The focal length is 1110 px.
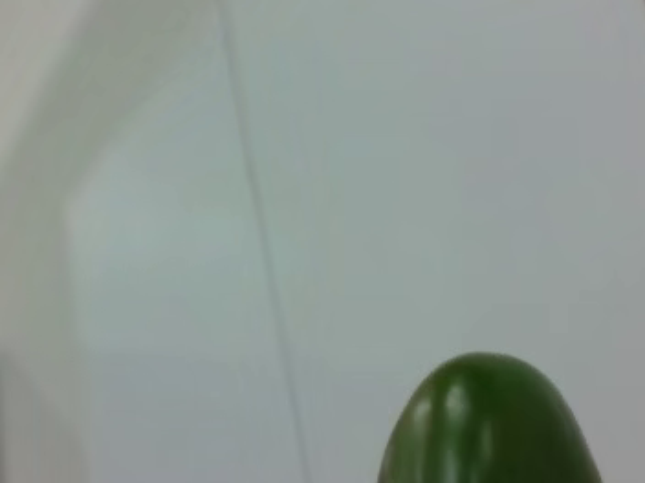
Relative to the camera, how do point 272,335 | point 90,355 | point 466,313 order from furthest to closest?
point 90,355 > point 272,335 > point 466,313

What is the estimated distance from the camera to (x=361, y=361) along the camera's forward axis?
717 millimetres

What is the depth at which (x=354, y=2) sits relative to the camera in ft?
2.473

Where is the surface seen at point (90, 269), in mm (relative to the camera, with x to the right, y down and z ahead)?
(-239, 29, 1128)

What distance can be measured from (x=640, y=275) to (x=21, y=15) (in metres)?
1.034

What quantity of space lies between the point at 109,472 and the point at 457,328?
1.707 ft

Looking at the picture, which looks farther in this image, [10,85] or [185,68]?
[10,85]

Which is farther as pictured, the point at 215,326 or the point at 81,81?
the point at 81,81

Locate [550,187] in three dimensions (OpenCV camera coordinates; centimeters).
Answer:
(11.9, -2.8, 59.3)

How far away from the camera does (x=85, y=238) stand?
114.9 cm

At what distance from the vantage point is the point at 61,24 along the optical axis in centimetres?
125.1

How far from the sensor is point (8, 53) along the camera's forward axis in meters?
1.413

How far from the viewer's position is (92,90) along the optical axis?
1.155 m

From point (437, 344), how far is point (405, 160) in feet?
0.392

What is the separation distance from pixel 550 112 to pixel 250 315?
0.328 m

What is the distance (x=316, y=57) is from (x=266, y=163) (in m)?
0.094

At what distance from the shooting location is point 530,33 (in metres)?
0.613

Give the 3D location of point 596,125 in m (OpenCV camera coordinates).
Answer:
(0.136, -0.058, 0.570)

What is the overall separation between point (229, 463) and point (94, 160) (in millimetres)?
425

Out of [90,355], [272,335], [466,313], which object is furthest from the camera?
[90,355]

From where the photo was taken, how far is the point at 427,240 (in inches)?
26.49

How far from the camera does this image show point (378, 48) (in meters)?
0.728

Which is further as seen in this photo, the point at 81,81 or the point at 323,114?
the point at 81,81
